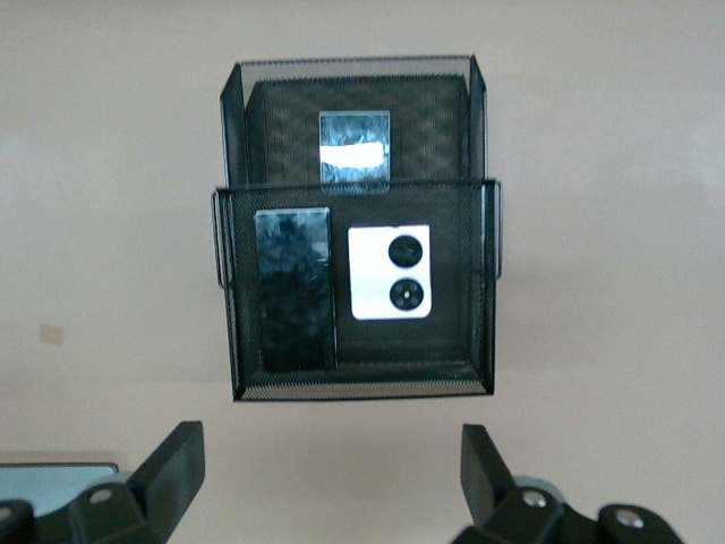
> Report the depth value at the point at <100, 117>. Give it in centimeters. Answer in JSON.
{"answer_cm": 52.5}
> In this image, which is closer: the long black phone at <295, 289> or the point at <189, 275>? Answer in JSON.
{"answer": "long black phone at <295, 289>"}
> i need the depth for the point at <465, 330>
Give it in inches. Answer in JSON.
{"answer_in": 21.6}
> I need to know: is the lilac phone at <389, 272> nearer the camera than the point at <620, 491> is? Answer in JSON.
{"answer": true}
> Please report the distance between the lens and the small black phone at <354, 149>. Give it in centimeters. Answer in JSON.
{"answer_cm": 46.2}
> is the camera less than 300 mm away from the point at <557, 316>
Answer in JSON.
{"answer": false}
